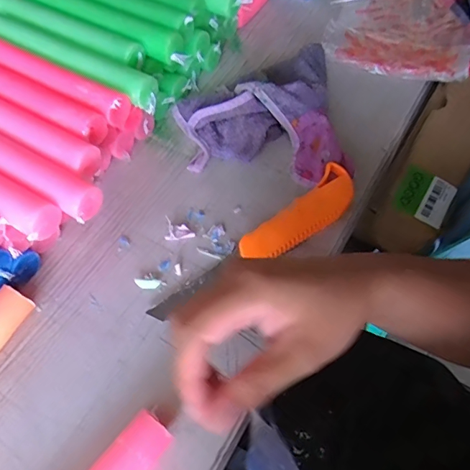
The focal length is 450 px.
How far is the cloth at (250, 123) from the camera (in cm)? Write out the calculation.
Opposite edges: (172, 116), (327, 75)
Physical span across the line of sight ≈ 15.5 cm
Span in the image = √((327 - 172)² + (116 - 75)²) = 160 px
Distance = focal length · physical span / span in the image = 450 · 15.5 / 160 = 43.6 cm
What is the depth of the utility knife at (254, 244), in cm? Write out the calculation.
Opposite edges: (160, 321), (345, 169)
Physical span across the line of sight ≈ 19.9 cm
Span in the image = √((345 - 160)² + (321 - 169)²) = 239 px
Distance = focal length · physical span / span in the image = 450 · 19.9 / 239 = 37.5 cm
